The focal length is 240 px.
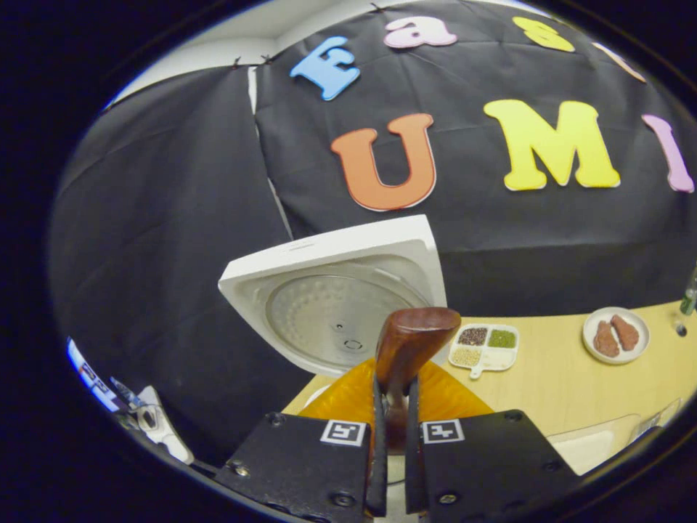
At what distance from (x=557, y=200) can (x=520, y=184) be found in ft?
0.382

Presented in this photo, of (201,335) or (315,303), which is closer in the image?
(315,303)

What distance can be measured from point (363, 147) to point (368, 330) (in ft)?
1.975

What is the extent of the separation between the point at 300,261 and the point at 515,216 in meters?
0.576

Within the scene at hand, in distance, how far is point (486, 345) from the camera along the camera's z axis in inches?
17.25

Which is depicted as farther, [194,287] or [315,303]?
[194,287]

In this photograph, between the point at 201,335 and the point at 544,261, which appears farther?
the point at 201,335

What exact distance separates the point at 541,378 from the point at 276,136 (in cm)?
106.9

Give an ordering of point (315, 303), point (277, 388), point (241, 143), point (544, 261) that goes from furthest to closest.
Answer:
point (277, 388), point (241, 143), point (544, 261), point (315, 303)

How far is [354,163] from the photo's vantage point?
64.2 cm

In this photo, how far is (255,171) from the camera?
2.151 ft

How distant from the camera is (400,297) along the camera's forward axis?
0.182 m

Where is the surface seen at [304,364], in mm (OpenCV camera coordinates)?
(-62, 147, 270)

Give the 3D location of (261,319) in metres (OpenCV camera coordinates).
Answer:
(-0.096, 0.068, 0.229)

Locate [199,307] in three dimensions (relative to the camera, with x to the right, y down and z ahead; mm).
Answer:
(-603, 194, 764)

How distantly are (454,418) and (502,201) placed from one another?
0.606m

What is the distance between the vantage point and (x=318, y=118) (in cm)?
62.2

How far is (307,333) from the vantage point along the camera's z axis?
0.800ft

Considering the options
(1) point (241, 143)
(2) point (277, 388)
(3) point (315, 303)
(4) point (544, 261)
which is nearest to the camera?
(3) point (315, 303)

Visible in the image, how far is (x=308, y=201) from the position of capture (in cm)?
75.5

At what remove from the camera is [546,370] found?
296 mm

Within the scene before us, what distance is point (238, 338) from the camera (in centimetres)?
79.0

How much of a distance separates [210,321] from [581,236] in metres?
1.282
